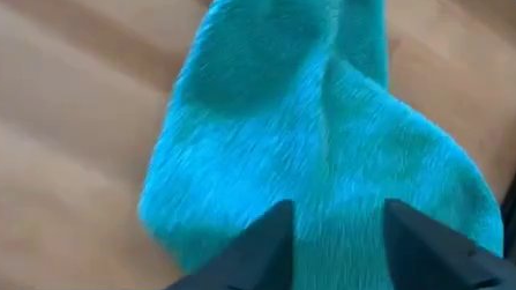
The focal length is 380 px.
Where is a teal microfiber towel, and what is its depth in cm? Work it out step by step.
Location: (290, 128)
Endpoints: (146, 225), (410, 109)
Apparent size = √((410 − 146)² + (225 − 109)²) = 288 px
True size ≈ 12.7 cm
Distance = focal length × true size / apparent size = 380 × 12.7 / 288 = 16.8 cm
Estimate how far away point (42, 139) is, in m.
0.156
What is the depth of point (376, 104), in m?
0.173
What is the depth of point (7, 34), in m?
0.151
